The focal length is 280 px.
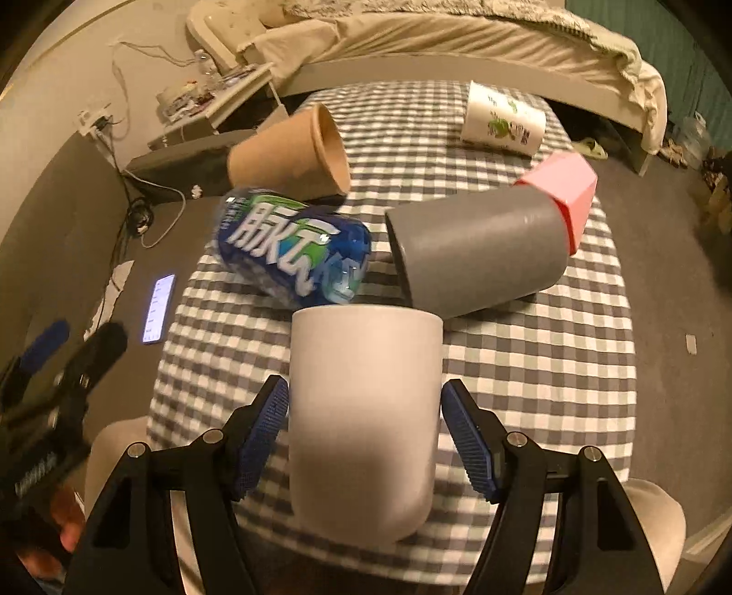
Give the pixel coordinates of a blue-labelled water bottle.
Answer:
(293,252)

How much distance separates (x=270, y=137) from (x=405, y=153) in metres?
0.139

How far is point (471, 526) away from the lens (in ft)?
0.382

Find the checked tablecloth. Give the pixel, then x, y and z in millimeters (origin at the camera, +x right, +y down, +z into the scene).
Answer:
(527, 367), at (102, 43, 154)

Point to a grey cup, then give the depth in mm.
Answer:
(481, 256), 130 mm

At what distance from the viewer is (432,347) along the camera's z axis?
0.103 meters

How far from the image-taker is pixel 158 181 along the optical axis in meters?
0.653

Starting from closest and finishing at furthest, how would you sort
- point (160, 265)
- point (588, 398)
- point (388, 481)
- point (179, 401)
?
point (388, 481) < point (588, 398) < point (179, 401) < point (160, 265)

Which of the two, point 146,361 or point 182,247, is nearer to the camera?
point 146,361

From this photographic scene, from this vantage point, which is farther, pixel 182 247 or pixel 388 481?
pixel 182 247

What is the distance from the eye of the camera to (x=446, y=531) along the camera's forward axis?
118mm

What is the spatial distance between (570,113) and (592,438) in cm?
164.9

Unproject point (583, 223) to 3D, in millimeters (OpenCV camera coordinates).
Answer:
(148, -52, 147)

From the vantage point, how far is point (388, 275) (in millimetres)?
203

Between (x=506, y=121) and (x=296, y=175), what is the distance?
0.650 ft

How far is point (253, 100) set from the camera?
0.966m

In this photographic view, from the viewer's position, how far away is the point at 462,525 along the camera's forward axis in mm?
118

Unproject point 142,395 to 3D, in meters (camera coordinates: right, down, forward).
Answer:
(-0.461, 0.196, 0.419)

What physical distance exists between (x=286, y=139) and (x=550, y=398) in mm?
261

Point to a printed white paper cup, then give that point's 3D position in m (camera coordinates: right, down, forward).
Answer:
(504,121), at (0.129, -0.166, 0.204)

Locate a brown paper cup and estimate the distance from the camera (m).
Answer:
(293, 155), 0.191 m

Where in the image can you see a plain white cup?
(364, 412)

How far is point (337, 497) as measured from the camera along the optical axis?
0.274 feet
